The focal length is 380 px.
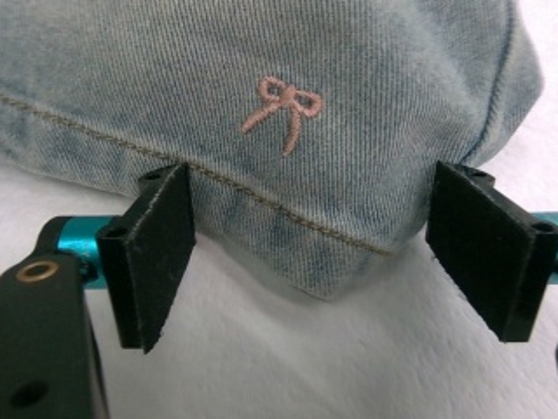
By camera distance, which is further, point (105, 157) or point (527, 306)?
point (105, 157)

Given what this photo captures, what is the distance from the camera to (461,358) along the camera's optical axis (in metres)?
0.097

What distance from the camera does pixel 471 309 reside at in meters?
0.103

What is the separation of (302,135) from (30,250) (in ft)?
0.262

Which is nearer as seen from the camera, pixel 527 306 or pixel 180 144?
pixel 527 306

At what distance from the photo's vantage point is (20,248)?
10.3 cm

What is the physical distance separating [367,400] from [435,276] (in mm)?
38

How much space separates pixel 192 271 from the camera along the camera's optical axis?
0.102 metres

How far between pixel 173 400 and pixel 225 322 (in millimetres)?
21

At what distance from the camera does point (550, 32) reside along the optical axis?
0.153m

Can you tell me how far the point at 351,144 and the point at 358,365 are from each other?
0.055 meters

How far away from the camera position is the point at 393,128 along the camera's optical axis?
8.7 centimetres

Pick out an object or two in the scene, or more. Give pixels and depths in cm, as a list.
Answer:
- skirt (199, 79): 8.9 cm
- small pink embroidered bow (288, 95): 8.8 cm

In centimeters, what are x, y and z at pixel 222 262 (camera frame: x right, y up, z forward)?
(-1.5, -1.4, 10.0)

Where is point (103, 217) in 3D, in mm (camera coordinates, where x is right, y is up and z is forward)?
(-36, -2, 78)

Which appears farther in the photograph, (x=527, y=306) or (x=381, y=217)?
(x=381, y=217)

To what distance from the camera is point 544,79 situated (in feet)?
0.464

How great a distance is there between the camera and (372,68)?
84mm
